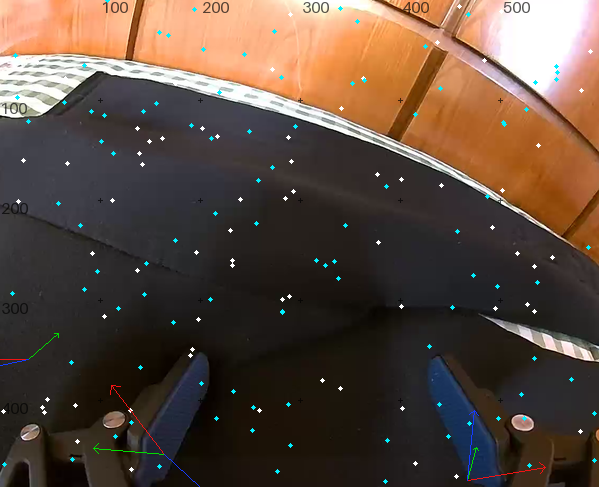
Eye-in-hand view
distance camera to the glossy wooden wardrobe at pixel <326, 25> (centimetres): 34.0
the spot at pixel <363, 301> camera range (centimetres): 16.5
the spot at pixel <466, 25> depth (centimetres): 31.0
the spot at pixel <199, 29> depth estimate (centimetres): 34.7
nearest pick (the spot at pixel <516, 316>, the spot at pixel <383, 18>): spot at pixel <516, 316>
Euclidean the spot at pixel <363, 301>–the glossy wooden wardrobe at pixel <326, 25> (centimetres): 35.0
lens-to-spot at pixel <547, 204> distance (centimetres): 44.7
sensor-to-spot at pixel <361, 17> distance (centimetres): 32.9
